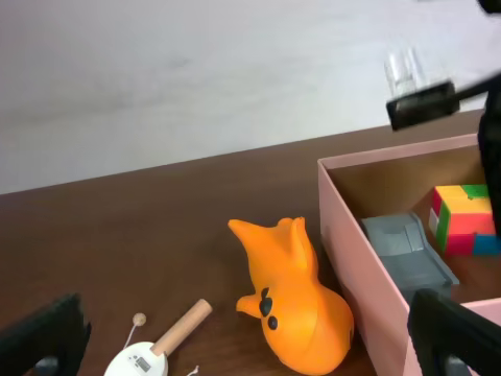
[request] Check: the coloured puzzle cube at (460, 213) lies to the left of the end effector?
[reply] No
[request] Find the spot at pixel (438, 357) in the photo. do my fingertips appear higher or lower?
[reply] Higher
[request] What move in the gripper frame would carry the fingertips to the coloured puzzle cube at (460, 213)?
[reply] Right: 19.3 cm; down: 8.4 cm; forward: 19.7 cm
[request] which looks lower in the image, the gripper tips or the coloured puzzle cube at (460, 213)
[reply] The gripper tips
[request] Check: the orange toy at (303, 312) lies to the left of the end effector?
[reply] No
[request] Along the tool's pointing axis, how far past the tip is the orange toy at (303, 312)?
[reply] 9.4 cm
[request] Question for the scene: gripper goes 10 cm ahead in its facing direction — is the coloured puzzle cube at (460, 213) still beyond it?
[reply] Yes
